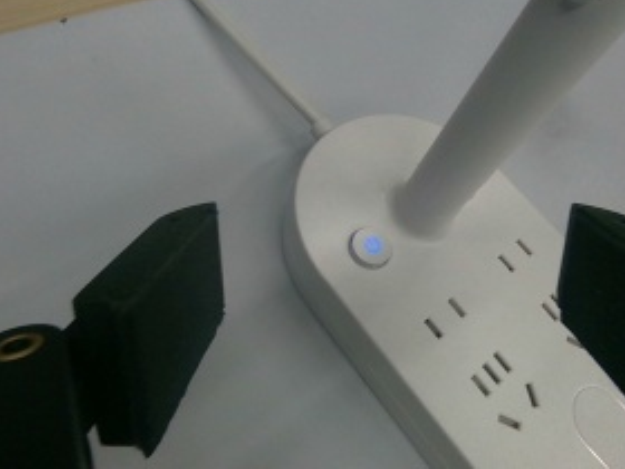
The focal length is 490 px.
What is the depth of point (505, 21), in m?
0.328
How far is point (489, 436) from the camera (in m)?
0.155
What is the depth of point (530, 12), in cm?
11.2
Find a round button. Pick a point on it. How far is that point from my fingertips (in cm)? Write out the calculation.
Where the fingertips would meet: at (392, 228), depth ≈ 11.2 cm
Round button: at (369, 246), depth ≈ 17.6 cm
Ahead = object depth - fingertip depth = 17.6 - 11.2 = 6.4 cm
Right of the fingertips ≈ -0.2 cm
Down from the fingertips ≈ 1.0 cm
Total distance = √(ahead² + right² + down²) = √(6.4² + (-0.2)² + 1.0²) = 6.5 cm
